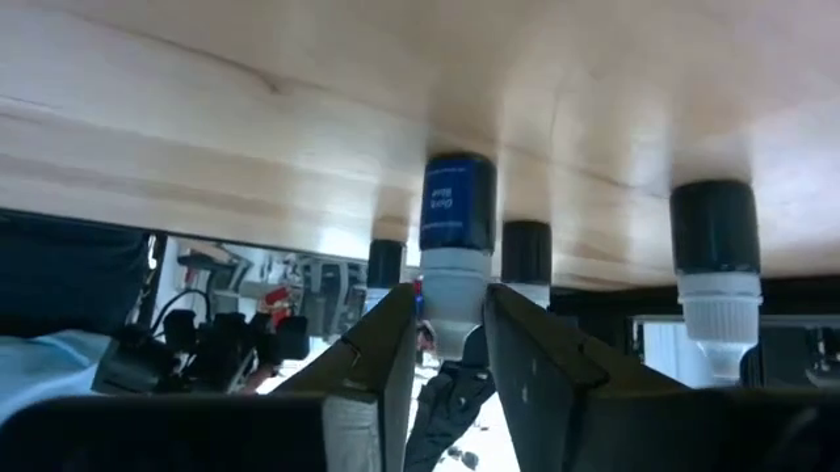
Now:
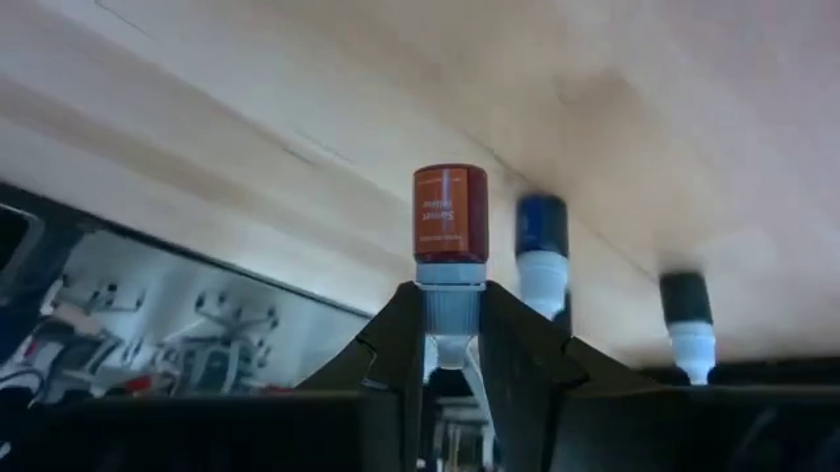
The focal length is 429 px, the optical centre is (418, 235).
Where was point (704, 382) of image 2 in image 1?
[738, 373]
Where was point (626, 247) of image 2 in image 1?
[576, 160]
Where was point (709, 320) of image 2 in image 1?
[753, 265]
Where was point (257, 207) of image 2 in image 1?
[74, 179]
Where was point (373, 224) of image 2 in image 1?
[209, 179]
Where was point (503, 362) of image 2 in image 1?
on the gripper
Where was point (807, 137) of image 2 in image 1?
out of view
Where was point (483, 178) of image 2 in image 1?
moved
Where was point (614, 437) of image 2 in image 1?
on the gripper
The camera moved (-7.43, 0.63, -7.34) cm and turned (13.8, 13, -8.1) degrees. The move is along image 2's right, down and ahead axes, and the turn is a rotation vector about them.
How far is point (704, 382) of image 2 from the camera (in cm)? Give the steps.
Match in image 1: (738, 373)
Lens distortion: small
Corrected for the turn = (738, 373) rotated by (-13.8, -13, 8.1) degrees = (605, 510)
Shift in y = 510 - 382 = 128 px
Pixels from centre = 510 - 235 = 275 px
Depth = (focal length * move down - pixels from centre * move ahead) / shift = (429 * 0.63 - 275 * (-7.34)) / 128 = (270.27 - (-2018.5)) / 128 = 2288.77 / 128 = 17.9 cm
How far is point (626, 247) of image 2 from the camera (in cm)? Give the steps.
Match in image 1: (576, 160)
Lens distortion: small
Corrected for the turn = (576, 160) rotated by (-13.8, -13, 8.1) degrees = (473, 280)
Shift in x = 473 - 626 = -153 px
Pixels from centre = 473 - 418 = 55 px
Depth = (focal length * move right - pixels from centre * move ahead) / shift = (429 * (-7.43) - 55 * (-7.34)) / (-153) = (-3187.47 - (-403.7)) / (-153) = -2783.77 / (-153) = 18.2 cm
